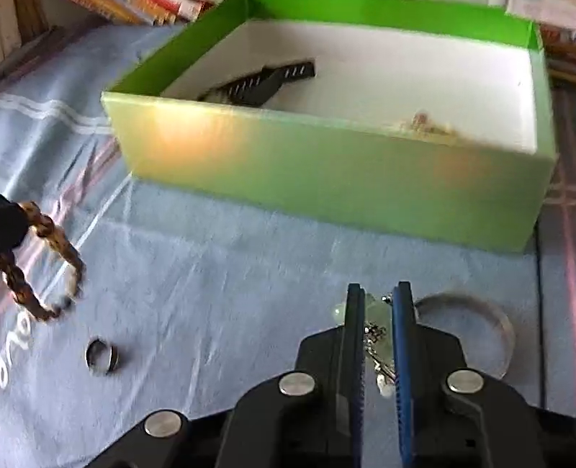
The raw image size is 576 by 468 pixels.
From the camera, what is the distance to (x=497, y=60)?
12.85 inches

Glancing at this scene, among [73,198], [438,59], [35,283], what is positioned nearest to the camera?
[35,283]

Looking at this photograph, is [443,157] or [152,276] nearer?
[443,157]

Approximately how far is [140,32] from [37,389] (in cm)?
45.3

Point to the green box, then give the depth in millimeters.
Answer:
(330, 169), 232 millimeters

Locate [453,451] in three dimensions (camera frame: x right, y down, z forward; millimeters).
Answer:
(26, 38, 65)

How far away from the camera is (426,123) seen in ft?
1.029

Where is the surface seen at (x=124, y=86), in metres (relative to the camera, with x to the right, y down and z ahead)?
(-0.117, -0.096, 0.280)

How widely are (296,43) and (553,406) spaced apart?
365 millimetres

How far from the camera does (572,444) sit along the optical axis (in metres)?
0.058

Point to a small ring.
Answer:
(102, 356)

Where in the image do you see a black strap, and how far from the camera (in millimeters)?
(258, 83), 351 millimeters

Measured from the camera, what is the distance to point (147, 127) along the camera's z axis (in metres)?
0.267

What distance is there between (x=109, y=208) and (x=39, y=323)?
0.099m

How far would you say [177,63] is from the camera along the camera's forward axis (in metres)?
0.328

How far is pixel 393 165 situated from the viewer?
0.213 meters

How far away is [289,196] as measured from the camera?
0.860ft

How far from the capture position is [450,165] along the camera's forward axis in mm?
199

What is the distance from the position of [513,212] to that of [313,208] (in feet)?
0.374

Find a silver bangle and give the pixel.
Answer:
(474,321)

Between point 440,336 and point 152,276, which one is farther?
point 152,276
